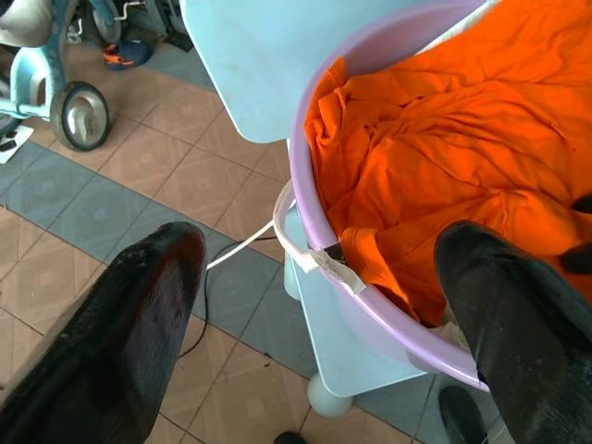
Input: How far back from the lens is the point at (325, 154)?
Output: Approx. 26.7 cm
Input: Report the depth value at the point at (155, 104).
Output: Approx. 105.9 cm
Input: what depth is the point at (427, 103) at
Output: Approx. 32.7 cm
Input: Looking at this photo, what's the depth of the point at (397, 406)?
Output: Approx. 75.1 cm
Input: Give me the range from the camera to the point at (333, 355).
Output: Approx. 49.2 cm
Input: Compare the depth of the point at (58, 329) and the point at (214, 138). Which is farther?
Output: The point at (214, 138)
